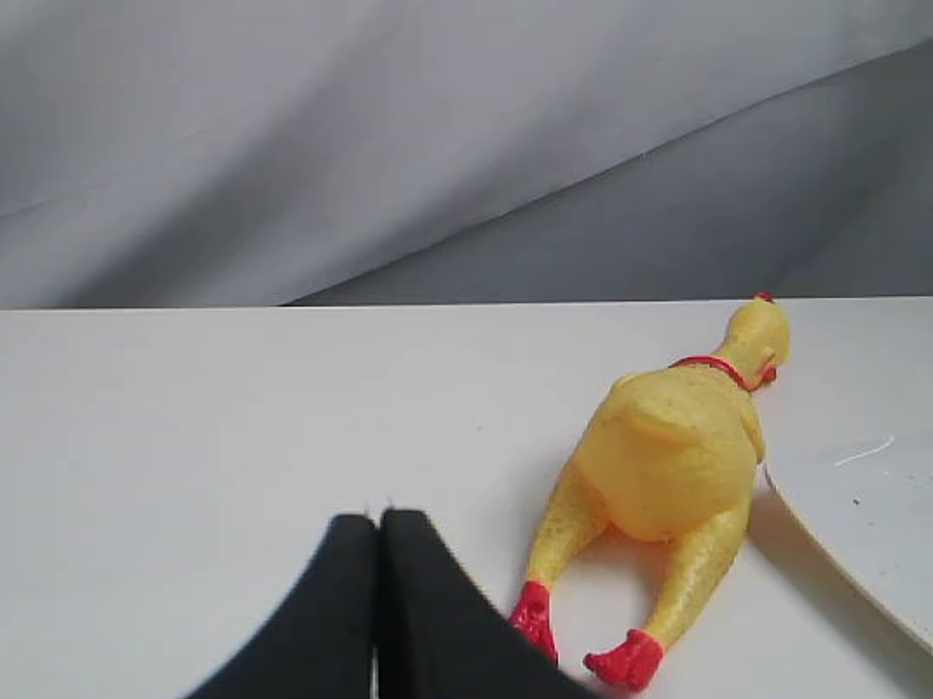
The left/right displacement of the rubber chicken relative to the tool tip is 121 mm right.
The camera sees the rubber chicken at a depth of 358 mm.
